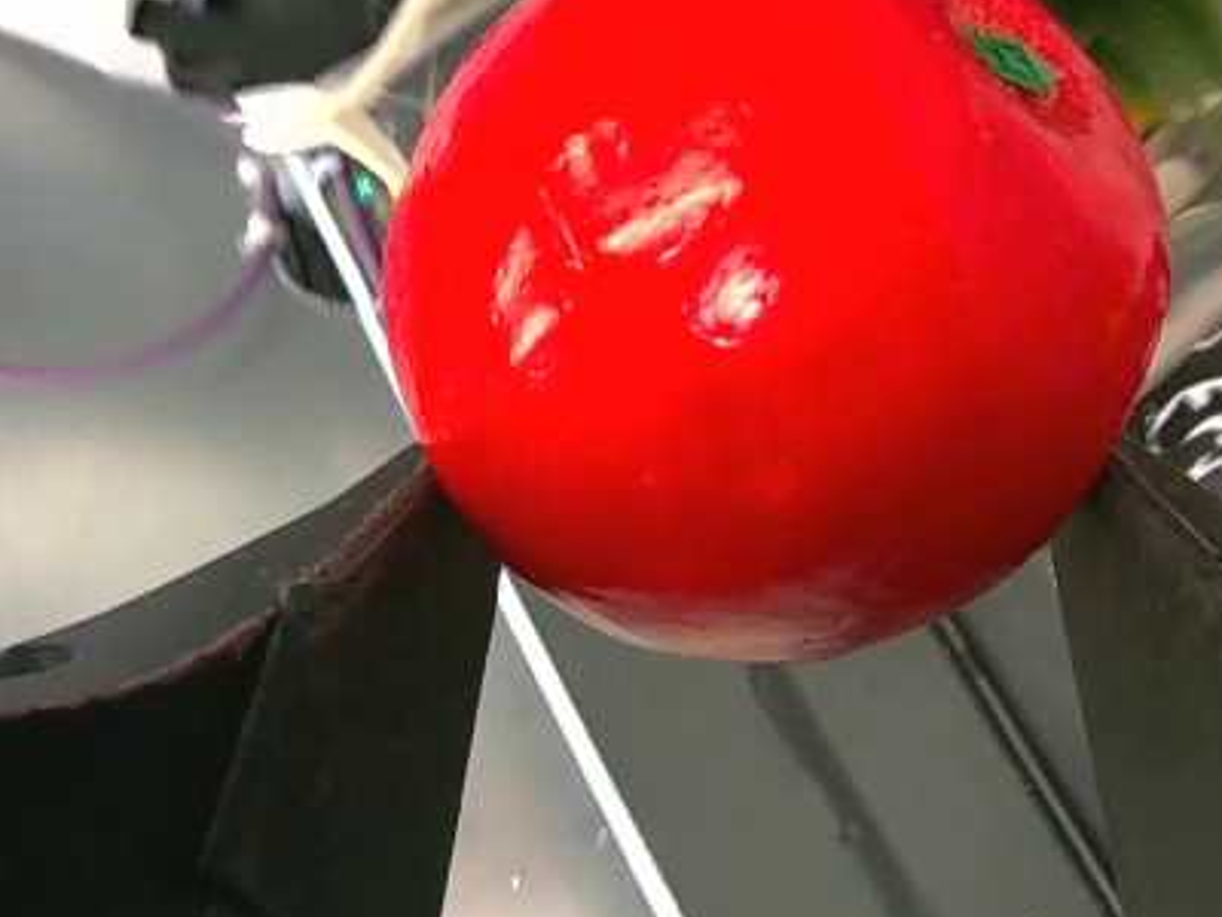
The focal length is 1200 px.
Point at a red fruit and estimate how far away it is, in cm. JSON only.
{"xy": [774, 307], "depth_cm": 9.3}
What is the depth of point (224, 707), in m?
0.071
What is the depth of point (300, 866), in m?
0.082
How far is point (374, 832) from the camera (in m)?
0.096
